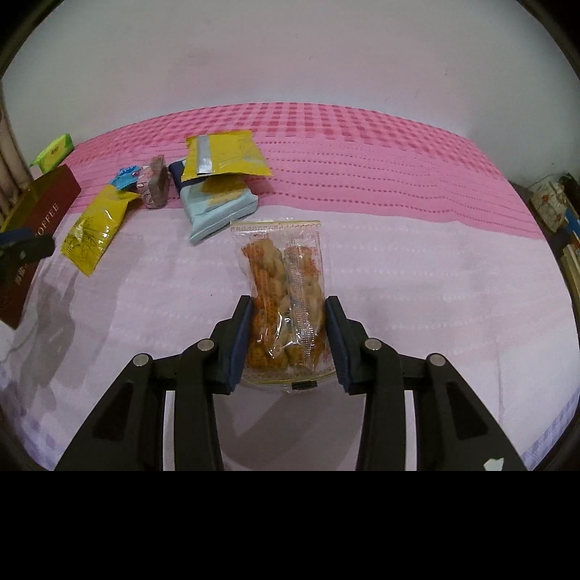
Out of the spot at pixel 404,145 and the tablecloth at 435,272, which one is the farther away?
The spot at pixel 404,145
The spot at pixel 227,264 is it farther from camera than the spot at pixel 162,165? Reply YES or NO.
NO
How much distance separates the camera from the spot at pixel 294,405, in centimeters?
~9.4 centimeters
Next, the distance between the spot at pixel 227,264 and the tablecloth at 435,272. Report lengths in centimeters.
~15.3 centimeters
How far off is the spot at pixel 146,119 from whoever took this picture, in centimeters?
~36.8 centimeters
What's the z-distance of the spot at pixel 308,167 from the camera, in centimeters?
~21.7 centimeters
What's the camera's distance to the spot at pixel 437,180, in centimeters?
~21.9 centimeters
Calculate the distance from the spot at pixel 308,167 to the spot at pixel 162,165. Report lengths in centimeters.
~14.6 centimeters
